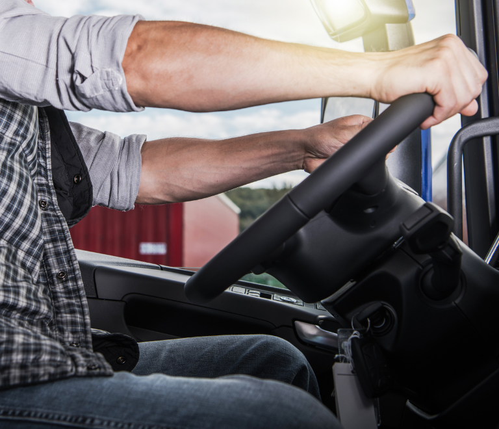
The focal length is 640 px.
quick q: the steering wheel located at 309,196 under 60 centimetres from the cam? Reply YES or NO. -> NO
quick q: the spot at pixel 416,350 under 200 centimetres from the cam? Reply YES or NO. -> YES
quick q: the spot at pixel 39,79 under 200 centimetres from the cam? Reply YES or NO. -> YES
